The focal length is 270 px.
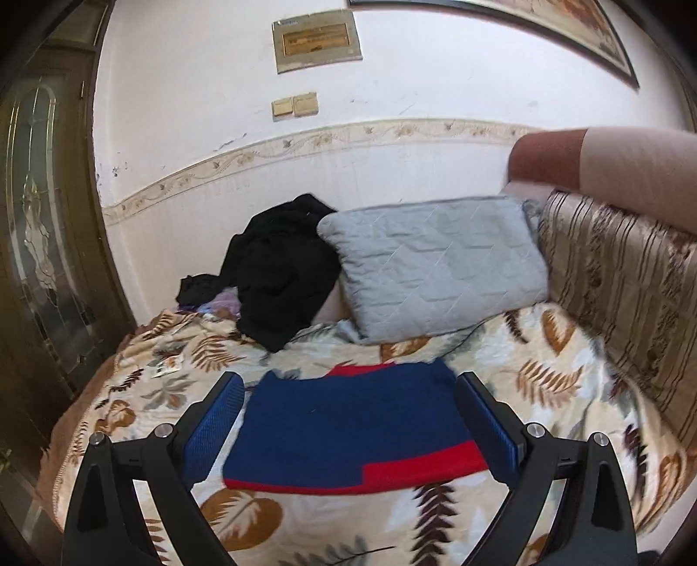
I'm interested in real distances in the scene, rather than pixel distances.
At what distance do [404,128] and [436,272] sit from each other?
59.4cm

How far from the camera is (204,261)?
1.03m

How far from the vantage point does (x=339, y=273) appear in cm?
73.2

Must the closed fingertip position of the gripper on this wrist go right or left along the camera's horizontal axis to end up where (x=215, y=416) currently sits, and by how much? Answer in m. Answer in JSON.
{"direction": "left", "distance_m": 0.047}

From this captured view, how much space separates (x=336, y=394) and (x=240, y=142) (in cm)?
94.0

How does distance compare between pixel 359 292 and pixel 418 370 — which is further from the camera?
pixel 359 292

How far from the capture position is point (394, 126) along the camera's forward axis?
809mm

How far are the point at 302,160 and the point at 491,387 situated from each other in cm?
90.7

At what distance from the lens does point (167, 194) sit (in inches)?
35.66

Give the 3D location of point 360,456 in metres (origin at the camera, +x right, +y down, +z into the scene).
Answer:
(0.019, 0.222, 0.333)

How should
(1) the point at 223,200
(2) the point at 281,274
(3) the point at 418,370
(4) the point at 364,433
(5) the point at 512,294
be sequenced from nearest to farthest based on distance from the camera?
1. (4) the point at 364,433
2. (3) the point at 418,370
3. (5) the point at 512,294
4. (2) the point at 281,274
5. (1) the point at 223,200

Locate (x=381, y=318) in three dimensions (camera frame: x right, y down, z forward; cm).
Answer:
(7.4, 4.2, 57.5)

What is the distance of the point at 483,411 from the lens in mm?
78

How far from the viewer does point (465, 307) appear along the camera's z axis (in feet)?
1.89

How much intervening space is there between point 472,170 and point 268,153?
774 mm

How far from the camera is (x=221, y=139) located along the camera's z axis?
82.4cm

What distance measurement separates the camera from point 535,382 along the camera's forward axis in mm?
403

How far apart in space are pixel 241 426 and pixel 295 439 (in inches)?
3.97

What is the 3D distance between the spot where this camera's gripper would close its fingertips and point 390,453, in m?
0.28

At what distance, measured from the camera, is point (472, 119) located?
770 mm

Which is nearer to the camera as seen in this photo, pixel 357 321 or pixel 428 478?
pixel 428 478

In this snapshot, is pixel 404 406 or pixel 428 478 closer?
pixel 428 478

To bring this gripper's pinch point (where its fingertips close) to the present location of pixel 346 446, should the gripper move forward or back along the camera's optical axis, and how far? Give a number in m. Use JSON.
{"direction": "forward", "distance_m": 0.221}

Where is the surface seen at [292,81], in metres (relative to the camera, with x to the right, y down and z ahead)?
(-0.204, -0.811, 0.733)

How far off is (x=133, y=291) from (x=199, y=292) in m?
0.56

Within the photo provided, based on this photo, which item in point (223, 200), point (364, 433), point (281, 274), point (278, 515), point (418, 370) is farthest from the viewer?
point (223, 200)

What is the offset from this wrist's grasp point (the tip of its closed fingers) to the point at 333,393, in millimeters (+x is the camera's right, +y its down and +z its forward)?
(-24, 135, 330)
